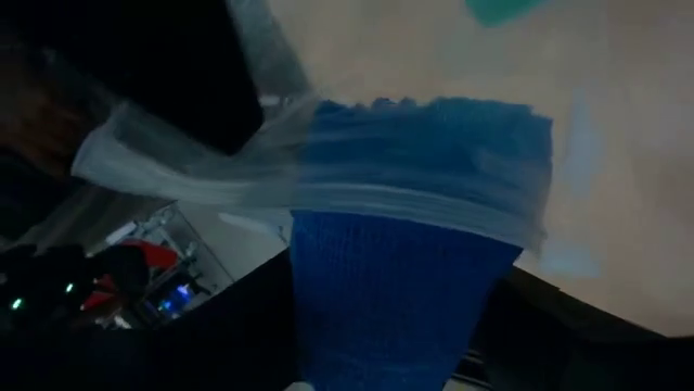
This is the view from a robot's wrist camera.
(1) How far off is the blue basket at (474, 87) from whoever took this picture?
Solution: Not in view
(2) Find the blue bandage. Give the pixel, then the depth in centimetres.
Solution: (408, 270), 7.2 centimeters
